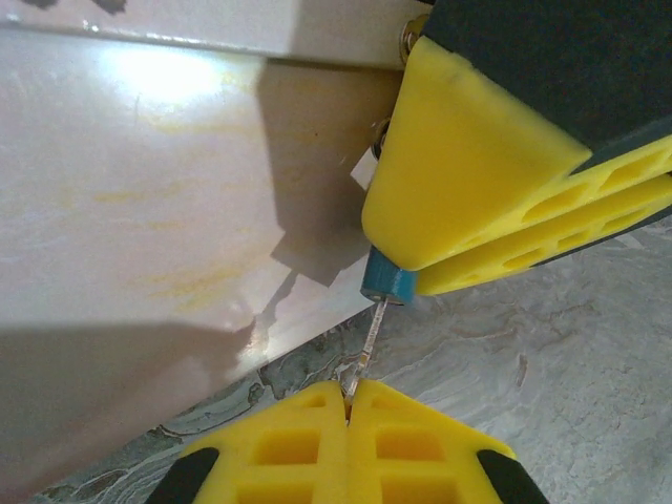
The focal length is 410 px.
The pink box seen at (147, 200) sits 6.8 centimeters from the camera.
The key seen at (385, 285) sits 8.7 centimeters from the camera.
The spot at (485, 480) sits 5.6 centimeters from the camera.
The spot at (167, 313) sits 8.7 centimeters from the camera.
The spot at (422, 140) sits 7.3 centimeters from the camera.
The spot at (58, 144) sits 5.5 centimeters from the camera.
